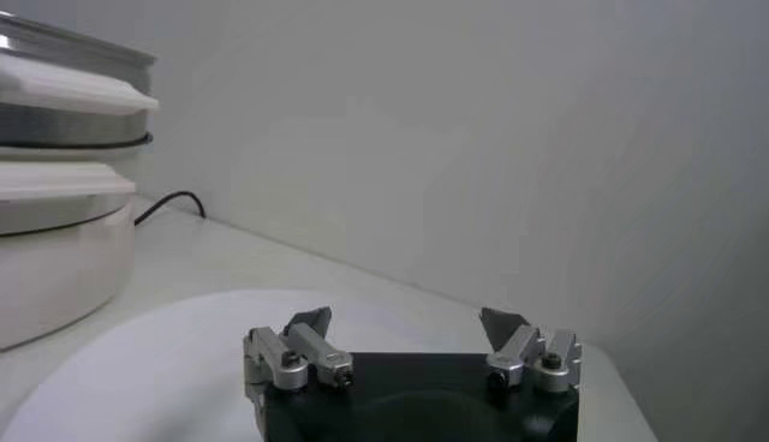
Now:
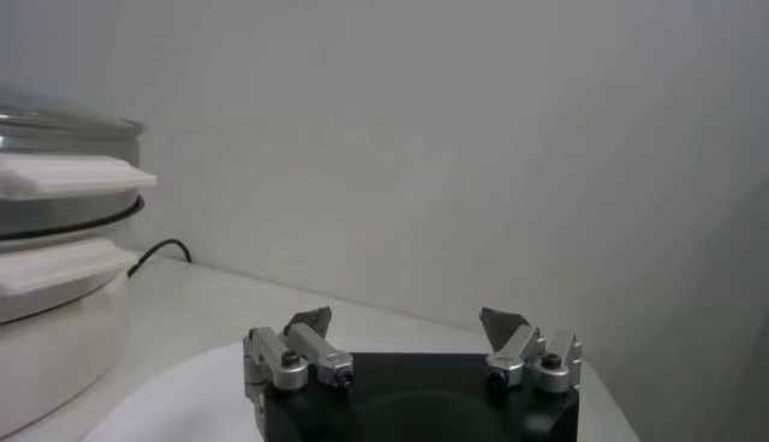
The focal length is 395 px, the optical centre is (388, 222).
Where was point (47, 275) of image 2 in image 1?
[40, 187]
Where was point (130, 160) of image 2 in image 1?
[136, 85]
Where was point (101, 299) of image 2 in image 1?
[100, 230]
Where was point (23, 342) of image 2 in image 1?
[18, 258]
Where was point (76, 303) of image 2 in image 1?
[73, 228]
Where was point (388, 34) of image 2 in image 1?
out of view
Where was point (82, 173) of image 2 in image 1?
[82, 85]
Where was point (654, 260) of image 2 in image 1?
[685, 248]
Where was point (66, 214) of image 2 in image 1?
[67, 131]
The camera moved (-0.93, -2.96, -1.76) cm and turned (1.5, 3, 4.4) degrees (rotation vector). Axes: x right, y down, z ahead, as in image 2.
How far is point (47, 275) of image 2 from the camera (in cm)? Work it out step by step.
Same point in image 1: (40, 187)
Lens distortion: small
Without the rotation = (40, 187) rotated by (-1.5, -3, -4.4) degrees = (1, 225)
Disparity in y = 225 − 275 = -50 px
Pixels from centre = 225 − 222 = 3 px
Depth = (focal length × move down − pixels from centre × move ahead) ÷ disparity = (395 × (-2.96) − 3 × (-1.76)) ÷ (-50) = (-1169.2 − (-5.28)) ÷ (-50) = -1163.92 ÷ (-50) = 23.3 cm
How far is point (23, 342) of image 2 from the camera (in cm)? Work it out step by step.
Same point in image 1: (18, 258)
Lens distortion: small
Without the rotation = (18, 258) rotated by (-1.5, -3, -4.4) degrees = (-20, 301)
Disparity in x = -20 − 23 = -43 px
Pixels from centre = -20 − 388 = -408 px
Depth = (focal length × move right − pixels from centre × move ahead) ÷ disparity = (395 × (-0.93) − (-408) × (-1.76)) ÷ (-43) = (-367.35 − 718.08) ÷ (-43) = -1085.43 ÷ (-43) = 25.2 cm
